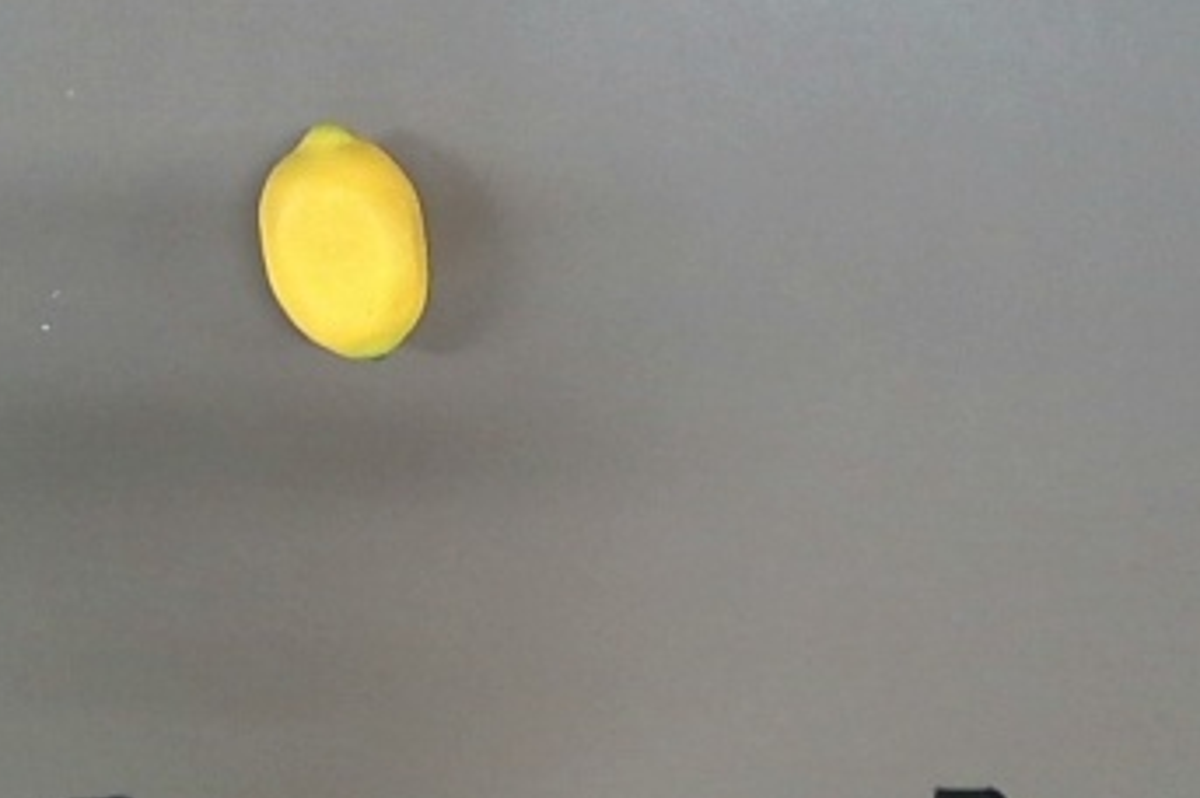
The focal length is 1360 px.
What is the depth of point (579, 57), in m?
0.54
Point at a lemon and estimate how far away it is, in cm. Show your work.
Location: (341, 204)
Endpoints: (327, 123), (360, 359)
Size in the image = √((360 - 327)² + (359 - 123)²) = 238 px
Actual size ≈ 9.1 cm
Distance from the camera = focal length × actual size / size in the image = 1360 × 9.1 / 238 = 52.0 cm
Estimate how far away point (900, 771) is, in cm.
61.1
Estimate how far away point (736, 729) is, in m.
0.60
